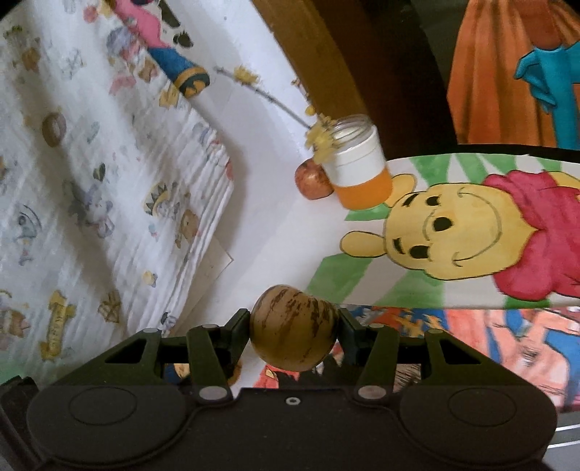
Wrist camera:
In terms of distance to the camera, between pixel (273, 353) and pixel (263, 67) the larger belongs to pixel (263, 67).
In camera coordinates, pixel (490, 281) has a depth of 18 centimetres.
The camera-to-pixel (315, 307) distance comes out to 12 centimetres.
